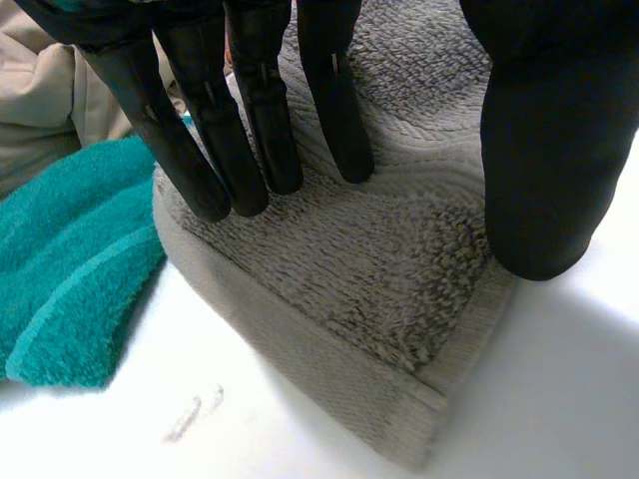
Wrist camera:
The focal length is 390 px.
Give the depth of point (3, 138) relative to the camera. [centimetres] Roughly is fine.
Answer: roughly 31 centimetres
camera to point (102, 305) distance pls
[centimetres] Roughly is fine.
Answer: roughly 17 centimetres
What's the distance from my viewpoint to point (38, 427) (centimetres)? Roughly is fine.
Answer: roughly 15 centimetres
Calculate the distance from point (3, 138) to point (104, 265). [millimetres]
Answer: roughly 228 millimetres
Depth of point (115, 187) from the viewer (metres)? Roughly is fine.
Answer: roughly 0.25 metres
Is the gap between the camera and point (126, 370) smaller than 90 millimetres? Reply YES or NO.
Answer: NO
